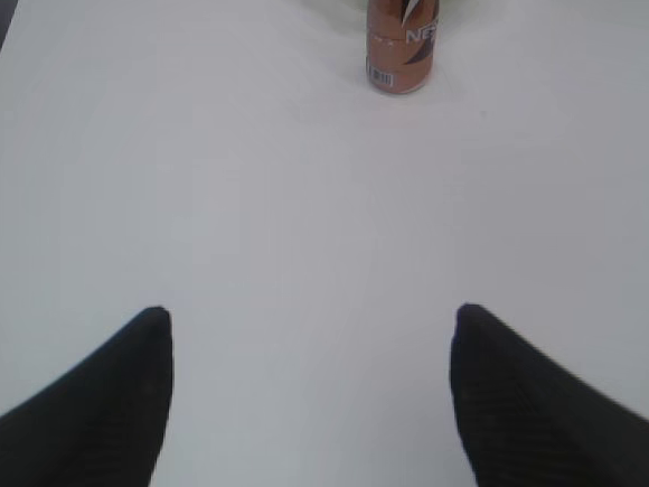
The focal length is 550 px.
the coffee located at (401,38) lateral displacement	74 mm right
